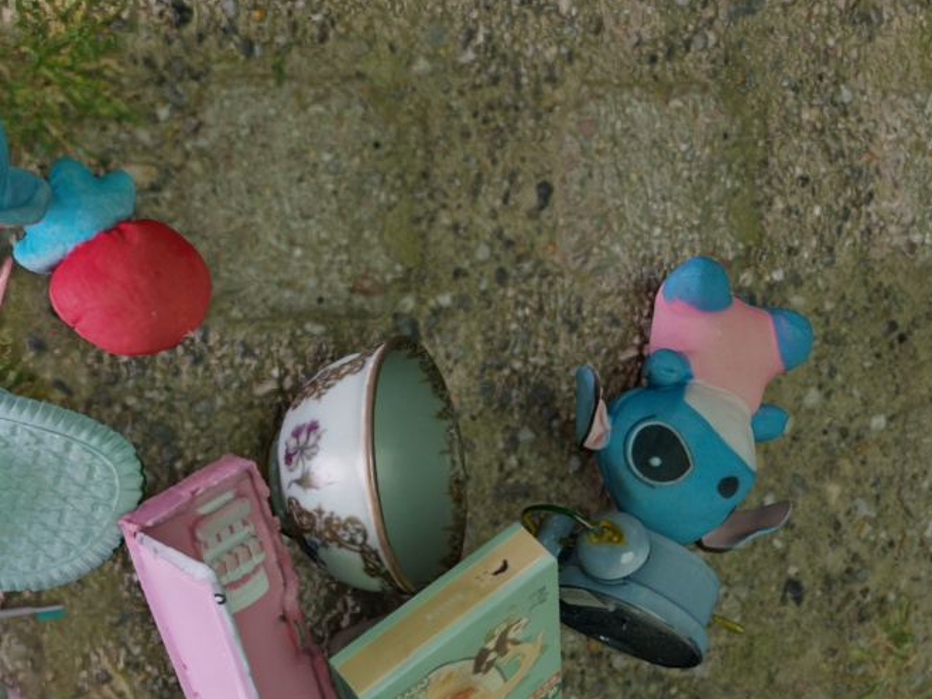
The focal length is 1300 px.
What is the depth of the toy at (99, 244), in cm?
77.2
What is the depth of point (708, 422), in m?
0.83
